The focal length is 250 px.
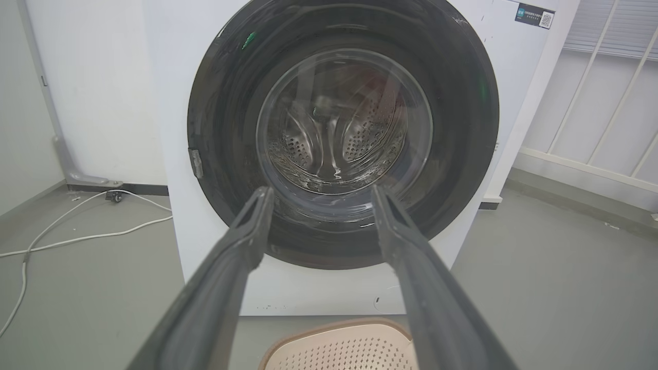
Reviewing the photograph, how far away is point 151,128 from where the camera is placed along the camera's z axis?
0.950 metres

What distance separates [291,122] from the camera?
0.451 metres

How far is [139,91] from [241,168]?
0.765 metres

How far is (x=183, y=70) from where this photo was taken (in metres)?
0.360

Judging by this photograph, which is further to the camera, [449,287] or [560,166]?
[560,166]

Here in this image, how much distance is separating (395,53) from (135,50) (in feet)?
2.994

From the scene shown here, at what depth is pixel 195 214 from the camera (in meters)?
0.468

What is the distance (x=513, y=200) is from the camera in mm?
1384

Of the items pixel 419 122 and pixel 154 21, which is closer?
pixel 154 21

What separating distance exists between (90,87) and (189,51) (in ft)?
2.771

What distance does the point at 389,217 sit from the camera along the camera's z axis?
7.9 centimetres

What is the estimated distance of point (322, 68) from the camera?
39.5 centimetres

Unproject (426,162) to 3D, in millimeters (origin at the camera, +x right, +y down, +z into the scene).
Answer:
(180, -28, 456)

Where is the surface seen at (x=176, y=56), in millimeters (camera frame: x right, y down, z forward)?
(-213, -173, 352)

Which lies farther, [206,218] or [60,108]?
[60,108]

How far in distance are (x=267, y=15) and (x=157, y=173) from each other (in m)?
0.989

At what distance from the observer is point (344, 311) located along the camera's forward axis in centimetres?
63.9

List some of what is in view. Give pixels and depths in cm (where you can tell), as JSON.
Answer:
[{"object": "white railing", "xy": [619, 108]}, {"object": "door", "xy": [343, 133], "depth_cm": 48.2}]
